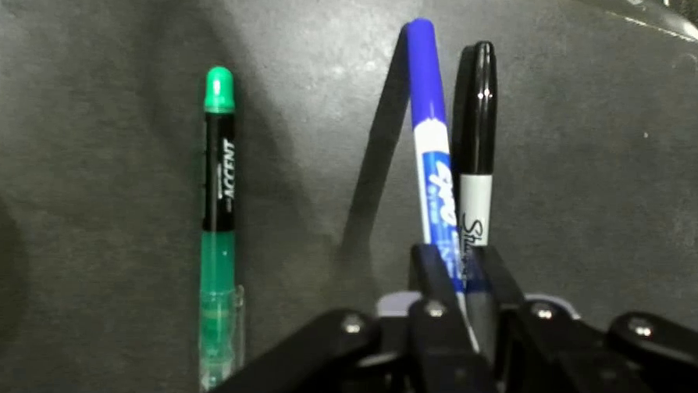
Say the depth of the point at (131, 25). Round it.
~20 cm.
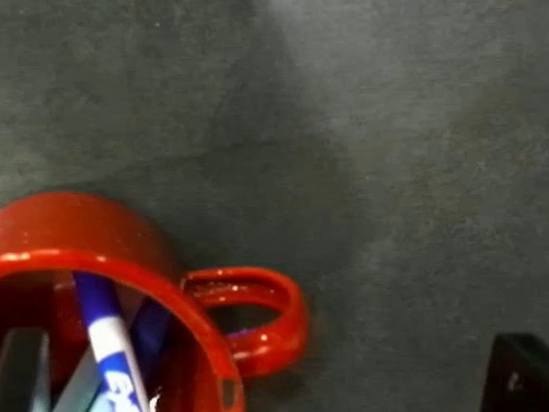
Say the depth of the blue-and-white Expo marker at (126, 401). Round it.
~20 cm.
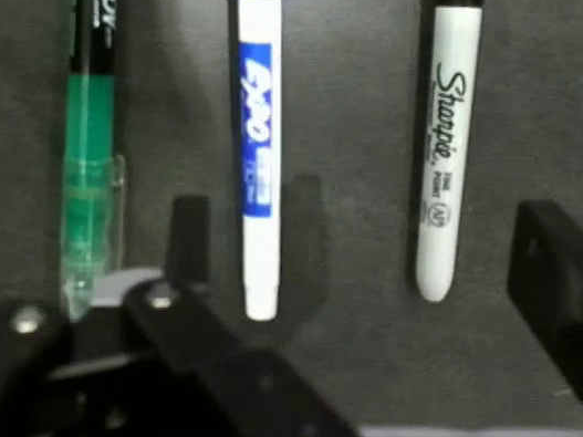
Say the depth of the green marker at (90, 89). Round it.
~20 cm.
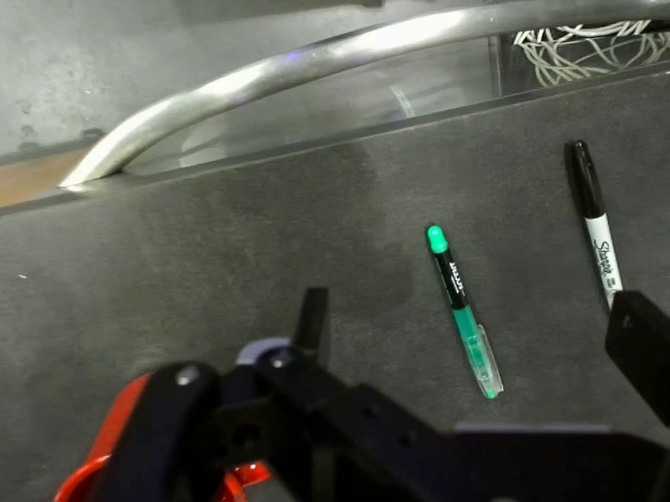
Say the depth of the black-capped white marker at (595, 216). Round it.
~30 cm.
